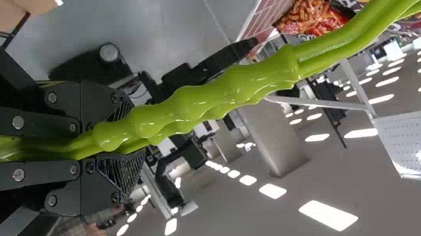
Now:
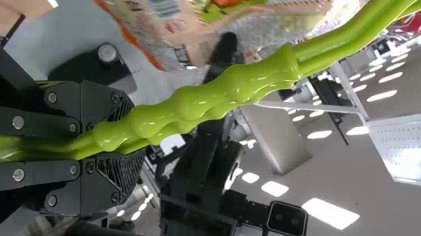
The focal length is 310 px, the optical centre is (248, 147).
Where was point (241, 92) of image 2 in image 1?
moved
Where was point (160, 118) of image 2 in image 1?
moved
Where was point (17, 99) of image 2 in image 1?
on the gripper
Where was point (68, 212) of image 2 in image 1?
on the gripper
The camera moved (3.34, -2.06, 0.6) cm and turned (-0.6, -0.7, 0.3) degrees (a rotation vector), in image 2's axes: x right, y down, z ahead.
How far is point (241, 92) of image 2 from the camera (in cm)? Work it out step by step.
Match in image 1: it moved, so can't triangulate
Depth by eye ≈ 12.3 cm
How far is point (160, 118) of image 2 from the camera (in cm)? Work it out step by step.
Match in image 1: it moved, so can't triangulate
Depth by eye ≈ 12.9 cm
